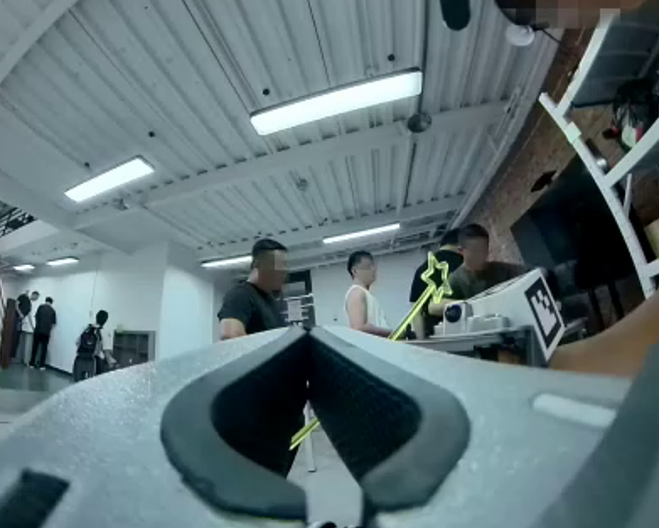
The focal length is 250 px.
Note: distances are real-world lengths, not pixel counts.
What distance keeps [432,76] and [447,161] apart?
60.52 inches

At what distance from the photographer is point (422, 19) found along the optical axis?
1179 mm

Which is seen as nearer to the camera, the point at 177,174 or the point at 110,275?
the point at 177,174

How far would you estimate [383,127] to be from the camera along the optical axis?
2322mm

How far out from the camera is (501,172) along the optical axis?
9.408ft

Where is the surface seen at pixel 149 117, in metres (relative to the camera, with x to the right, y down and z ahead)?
(-1.624, -1.251, 1.693)

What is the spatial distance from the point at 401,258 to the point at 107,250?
5.92 meters

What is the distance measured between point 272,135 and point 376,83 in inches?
49.05

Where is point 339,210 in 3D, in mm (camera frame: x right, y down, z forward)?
(169, -855, 4000)

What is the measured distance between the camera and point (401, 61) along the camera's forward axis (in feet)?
5.37

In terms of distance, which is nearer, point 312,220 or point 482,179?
point 482,179

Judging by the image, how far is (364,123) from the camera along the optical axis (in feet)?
7.51

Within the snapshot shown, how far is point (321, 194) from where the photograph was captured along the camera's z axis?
3.49 metres

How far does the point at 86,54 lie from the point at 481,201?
496.3cm

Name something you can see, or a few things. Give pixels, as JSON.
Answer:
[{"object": "star", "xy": [433, 274]}]

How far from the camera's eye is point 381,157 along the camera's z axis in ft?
9.46

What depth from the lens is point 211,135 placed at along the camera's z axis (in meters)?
2.09

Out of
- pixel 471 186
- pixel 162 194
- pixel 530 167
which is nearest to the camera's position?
pixel 530 167
